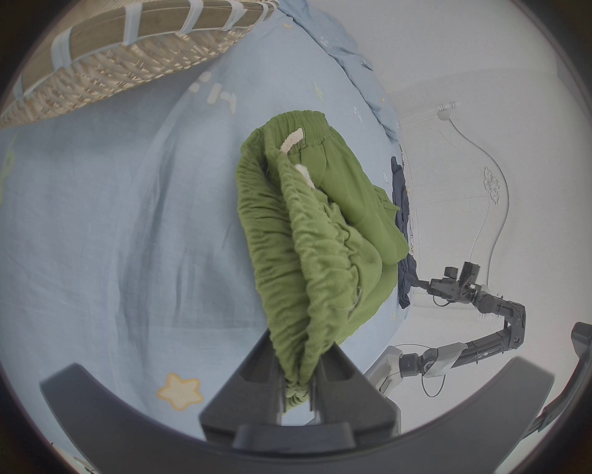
Distance of point (417, 294) from the lens?
Around 30.0 inches.

What's the 3D distance point (189, 299) to point (417, 294)?
About 41.9 inches apart.

Tell me how far into the scene point (403, 292) sits, measured from the camera.
Somewhere near 19.9 inches.

What's the depth to point (186, 313)?
Maybe 3.5 inches.

From where this photo was taken, how far away is point (392, 111)?
It's roughly 23.2 inches from the lens.

